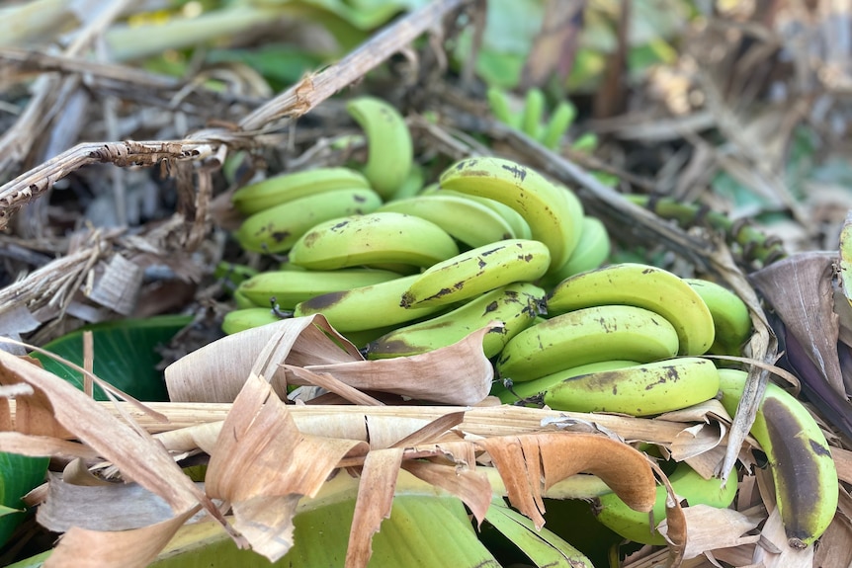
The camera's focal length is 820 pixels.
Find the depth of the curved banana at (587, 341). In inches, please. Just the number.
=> 24.0
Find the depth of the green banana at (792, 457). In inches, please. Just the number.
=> 23.5
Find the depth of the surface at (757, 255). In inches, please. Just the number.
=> 30.9
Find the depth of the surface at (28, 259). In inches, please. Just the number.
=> 31.7
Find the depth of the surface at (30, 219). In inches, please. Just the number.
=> 33.5
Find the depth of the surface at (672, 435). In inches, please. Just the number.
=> 23.9
